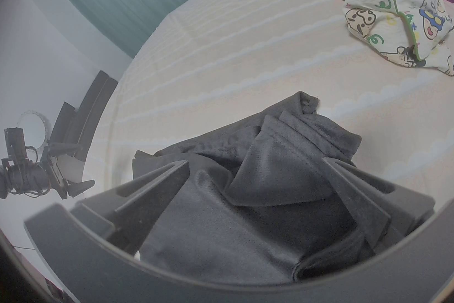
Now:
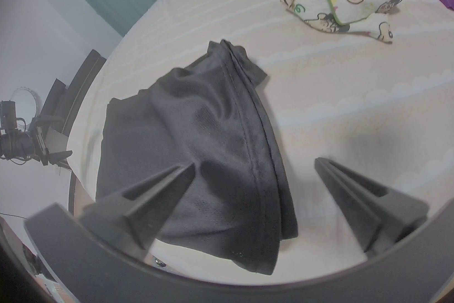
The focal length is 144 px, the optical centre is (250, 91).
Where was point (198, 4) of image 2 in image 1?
[224, 22]
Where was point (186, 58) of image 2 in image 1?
[235, 94]
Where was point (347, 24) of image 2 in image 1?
[424, 59]
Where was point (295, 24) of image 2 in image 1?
[369, 55]
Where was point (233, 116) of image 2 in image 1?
hidden
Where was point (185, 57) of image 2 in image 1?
[234, 94]
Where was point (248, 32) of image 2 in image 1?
[317, 64]
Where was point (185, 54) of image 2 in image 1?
[232, 89]
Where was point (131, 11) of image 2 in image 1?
[138, 30]
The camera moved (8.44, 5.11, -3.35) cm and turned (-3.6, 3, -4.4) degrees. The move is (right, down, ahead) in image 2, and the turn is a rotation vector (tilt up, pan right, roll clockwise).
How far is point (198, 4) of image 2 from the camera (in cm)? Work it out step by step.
Same point in image 1: (224, 22)
Lens distortion: too large to triangulate
Estimated depth ~ 39.7 cm
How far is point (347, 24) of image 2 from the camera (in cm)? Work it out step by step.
Same point in image 1: (424, 59)
Lens distortion: too large to triangulate
Estimated depth ~ 14.1 cm
